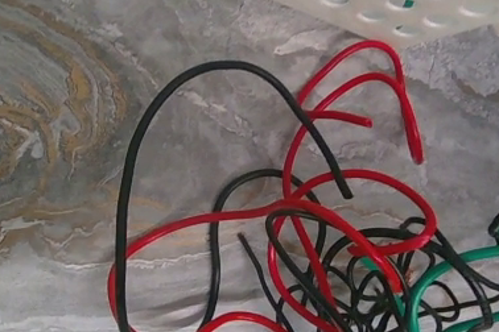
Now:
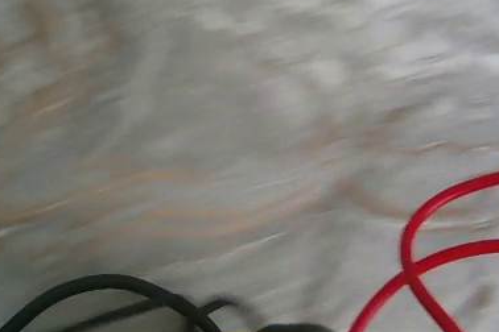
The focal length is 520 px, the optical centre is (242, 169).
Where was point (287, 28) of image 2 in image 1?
[249, 108]
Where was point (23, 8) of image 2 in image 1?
[71, 79]
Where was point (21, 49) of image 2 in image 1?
[66, 106]
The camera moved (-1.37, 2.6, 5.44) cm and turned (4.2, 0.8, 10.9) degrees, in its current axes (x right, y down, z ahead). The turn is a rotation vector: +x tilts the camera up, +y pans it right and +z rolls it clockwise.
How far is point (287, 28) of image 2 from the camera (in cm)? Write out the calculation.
In image 1: (249, 108)
Lens distortion: small
Corrected for the turn = (249, 108) rotated by (-4.2, -0.8, -10.9) degrees = (234, 147)
Parallax in y = 147 - 28 = 119 px
Pixels from centre = 147 - 169 = -22 px
Depth = (focal length × move down - pixels from centre × move ahead) / parallax = (520 × 2.6 - (-22) × 5.44) / 119 = (1352 - (-119.68)) / 119 = 1471.68 / 119 = 12.4 cm
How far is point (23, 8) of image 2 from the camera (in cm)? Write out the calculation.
In image 1: (71, 79)
Lens distortion: small
Corrected for the turn = (71, 79) rotated by (-4.2, -0.8, -10.9) degrees = (54, 152)
Parallax in y = 152 - 8 = 144 px
Pixels from centre = 152 - 169 = -17 px
Depth = (focal length × move down - pixels from centre × move ahead) / parallax = (520 × 2.6 - (-17) × 5.44) / 144 = (1352 - (-92.48)) / 144 = 1444.48 / 144 = 10.0 cm
